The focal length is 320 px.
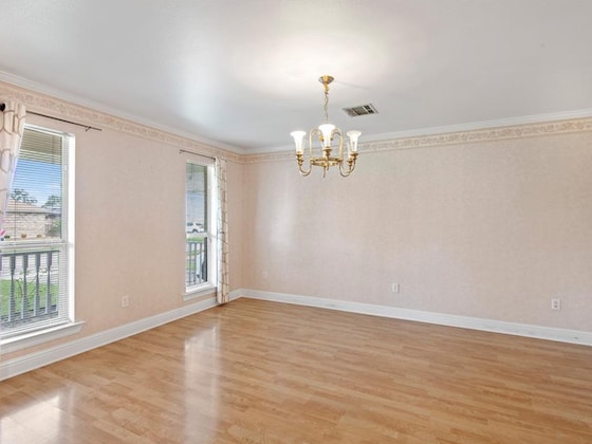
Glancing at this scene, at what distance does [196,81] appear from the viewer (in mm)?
2934

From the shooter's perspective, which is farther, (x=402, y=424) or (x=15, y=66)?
(x=15, y=66)

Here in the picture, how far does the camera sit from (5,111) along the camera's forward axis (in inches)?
110

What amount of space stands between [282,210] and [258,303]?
63.5 inches

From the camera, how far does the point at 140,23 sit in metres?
2.07

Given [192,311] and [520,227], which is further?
[192,311]

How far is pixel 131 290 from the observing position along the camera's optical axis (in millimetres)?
3983

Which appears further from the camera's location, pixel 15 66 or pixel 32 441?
pixel 15 66

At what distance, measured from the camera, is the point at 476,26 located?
2039 millimetres

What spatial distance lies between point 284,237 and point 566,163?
392 cm

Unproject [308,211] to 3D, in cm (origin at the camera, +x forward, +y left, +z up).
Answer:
(531, -21, 17)

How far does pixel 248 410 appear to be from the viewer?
2380 mm

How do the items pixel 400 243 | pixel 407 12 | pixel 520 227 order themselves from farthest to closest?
pixel 400 243 > pixel 520 227 > pixel 407 12

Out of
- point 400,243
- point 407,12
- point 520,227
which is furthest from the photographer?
point 400,243

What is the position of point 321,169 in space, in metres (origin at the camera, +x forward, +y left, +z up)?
(5.20, -0.42, 0.84)

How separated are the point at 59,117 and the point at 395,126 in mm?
3820

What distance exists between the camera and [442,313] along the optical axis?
432 cm

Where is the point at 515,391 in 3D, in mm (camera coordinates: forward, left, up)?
(2594, -1794, -1386)

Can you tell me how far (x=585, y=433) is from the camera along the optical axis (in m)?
2.08

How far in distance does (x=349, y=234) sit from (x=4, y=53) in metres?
4.17

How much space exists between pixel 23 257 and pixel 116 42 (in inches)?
89.4

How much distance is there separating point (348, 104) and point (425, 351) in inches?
109

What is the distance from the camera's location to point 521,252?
3884 mm
